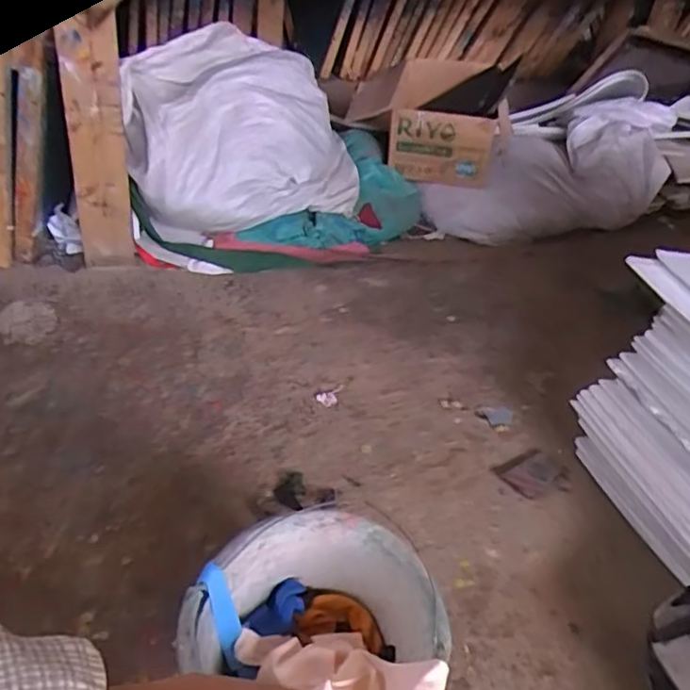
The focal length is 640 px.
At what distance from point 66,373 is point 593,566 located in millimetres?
887

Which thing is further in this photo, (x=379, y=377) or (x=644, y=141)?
(x=644, y=141)

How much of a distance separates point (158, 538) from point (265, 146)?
775 millimetres

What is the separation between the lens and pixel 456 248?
5.162ft

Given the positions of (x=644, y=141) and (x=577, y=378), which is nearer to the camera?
(x=577, y=378)

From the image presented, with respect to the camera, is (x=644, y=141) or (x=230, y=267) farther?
(x=644, y=141)

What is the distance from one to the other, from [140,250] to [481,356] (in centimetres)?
72.9

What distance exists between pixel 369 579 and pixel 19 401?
63.4 centimetres

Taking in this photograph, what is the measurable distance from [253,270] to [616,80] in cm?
138.4

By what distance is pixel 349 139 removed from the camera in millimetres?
1666

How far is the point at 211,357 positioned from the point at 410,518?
0.461 meters

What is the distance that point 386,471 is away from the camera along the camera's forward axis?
3.161 ft

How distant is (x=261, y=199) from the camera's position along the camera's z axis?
1304 millimetres

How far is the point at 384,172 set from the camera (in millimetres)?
1539

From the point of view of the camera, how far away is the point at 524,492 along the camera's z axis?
960 mm

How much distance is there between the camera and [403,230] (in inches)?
61.29

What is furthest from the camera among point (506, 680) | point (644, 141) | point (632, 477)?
point (644, 141)

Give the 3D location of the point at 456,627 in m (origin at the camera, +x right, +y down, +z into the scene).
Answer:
(0.136, 0.344, 0.779)

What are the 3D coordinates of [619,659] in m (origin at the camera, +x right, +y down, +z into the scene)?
(0.326, 0.372, 0.758)

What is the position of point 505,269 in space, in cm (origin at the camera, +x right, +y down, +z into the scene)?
(37.9, -17.9, 150.8)

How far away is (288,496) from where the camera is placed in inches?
35.97

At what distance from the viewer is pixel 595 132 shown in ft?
5.923

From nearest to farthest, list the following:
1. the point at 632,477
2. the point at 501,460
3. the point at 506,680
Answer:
the point at 506,680, the point at 632,477, the point at 501,460
